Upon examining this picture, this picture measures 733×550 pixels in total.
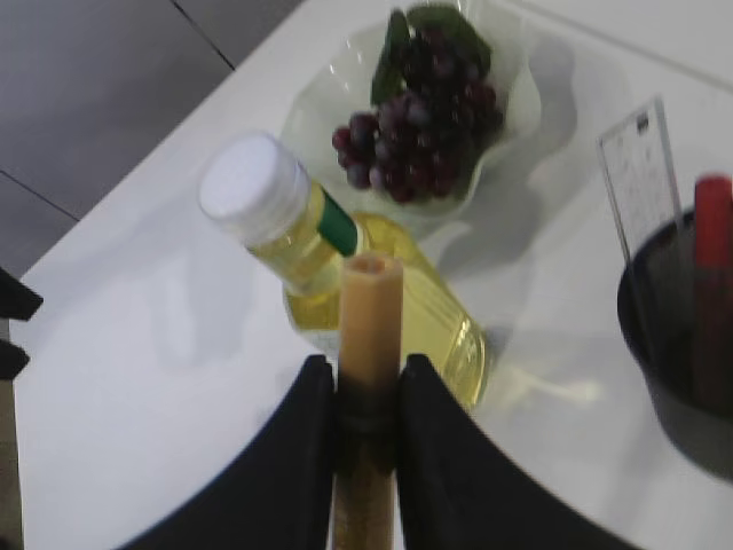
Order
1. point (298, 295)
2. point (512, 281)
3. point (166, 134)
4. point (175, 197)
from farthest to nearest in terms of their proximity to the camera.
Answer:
point (166, 134) > point (175, 197) > point (512, 281) > point (298, 295)

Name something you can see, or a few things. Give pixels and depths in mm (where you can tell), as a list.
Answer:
- stick (369, 379): 103 mm
- clear ruler (638, 164)

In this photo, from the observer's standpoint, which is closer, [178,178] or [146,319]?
[146,319]

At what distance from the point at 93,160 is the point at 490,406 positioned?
976mm

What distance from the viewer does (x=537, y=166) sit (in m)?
0.403

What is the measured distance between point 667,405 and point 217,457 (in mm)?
310

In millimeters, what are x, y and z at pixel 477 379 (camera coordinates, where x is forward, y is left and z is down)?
(334, -64, 75)

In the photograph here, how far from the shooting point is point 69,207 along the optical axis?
110.0 cm

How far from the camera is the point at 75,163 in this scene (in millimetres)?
1053

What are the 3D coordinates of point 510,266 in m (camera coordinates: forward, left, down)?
(0.374, -0.094, 0.009)

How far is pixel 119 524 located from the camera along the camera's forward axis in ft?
1.409

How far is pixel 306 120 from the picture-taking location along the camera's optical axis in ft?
1.599

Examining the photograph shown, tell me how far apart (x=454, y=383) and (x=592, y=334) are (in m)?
0.087

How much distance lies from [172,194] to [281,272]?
1.440 ft

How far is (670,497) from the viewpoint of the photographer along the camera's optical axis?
26.9 centimetres

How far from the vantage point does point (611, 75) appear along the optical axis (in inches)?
16.13

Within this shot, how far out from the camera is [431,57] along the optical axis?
1.310 feet

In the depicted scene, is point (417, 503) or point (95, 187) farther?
point (95, 187)
